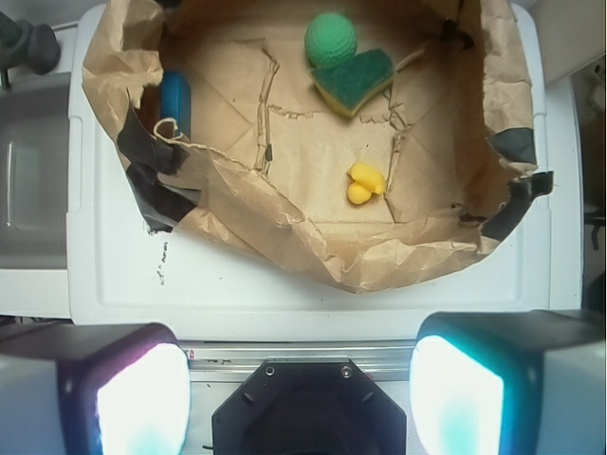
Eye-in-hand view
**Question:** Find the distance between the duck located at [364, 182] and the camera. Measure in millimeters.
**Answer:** 237 mm.

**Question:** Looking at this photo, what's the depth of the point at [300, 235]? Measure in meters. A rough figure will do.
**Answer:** I'd estimate 0.13 m.

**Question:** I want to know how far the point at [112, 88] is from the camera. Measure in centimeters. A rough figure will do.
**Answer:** Maybe 15 cm.

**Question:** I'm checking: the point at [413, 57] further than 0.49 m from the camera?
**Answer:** nope

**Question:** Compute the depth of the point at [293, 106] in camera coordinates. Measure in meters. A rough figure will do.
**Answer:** 0.26 m from the camera.

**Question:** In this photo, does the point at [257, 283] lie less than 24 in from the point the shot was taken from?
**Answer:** yep

